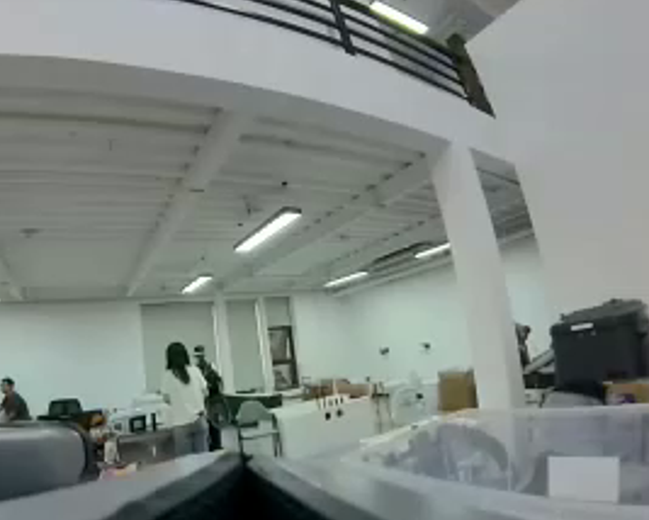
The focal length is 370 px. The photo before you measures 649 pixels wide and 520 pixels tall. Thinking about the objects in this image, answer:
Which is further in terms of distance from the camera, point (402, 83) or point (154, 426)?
point (154, 426)

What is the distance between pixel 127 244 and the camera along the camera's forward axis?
378.8 centimetres

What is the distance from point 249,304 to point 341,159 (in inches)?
119.78

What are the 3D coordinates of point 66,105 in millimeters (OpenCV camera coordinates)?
(-1426, -917, 1680)

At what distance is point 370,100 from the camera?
2168 mm

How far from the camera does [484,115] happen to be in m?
3.12

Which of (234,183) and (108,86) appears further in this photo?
(234,183)

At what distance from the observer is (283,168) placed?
307.6 centimetres

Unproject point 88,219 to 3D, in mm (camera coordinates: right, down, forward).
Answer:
(-2236, -413, 3037)

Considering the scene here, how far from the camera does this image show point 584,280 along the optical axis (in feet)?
8.71

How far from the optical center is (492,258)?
246.6 cm

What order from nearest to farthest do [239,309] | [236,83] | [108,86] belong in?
[108,86] < [236,83] < [239,309]

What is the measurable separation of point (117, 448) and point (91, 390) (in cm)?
216.8

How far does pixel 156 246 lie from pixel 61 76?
262.9 cm

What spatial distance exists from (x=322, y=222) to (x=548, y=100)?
2699mm

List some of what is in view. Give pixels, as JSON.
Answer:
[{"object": "basket", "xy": [599, 465]}]

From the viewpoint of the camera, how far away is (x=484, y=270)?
7.932 feet

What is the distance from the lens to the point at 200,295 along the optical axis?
5.44m
